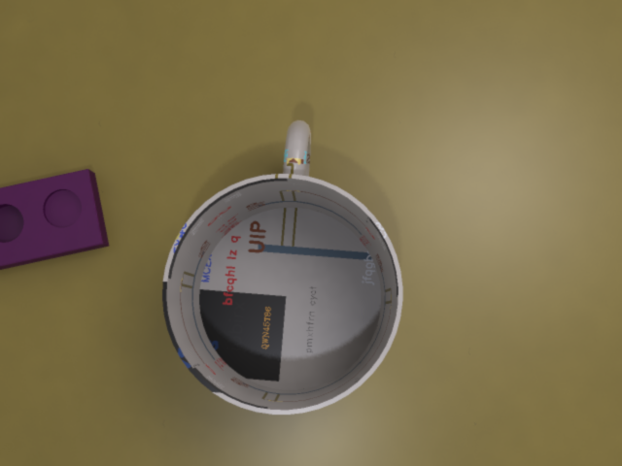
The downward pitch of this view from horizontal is 84°.
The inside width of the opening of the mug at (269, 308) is 3.7 inches.
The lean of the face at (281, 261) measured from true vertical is 90°.
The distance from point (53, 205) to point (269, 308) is 4.8 inches.
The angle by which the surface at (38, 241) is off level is 0°.
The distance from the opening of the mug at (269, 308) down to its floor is 3.4 inches.
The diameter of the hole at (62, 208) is 0.8 inches.
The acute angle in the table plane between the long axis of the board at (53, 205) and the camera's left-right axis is 12°.
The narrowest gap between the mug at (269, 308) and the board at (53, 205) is 1.9 inches.
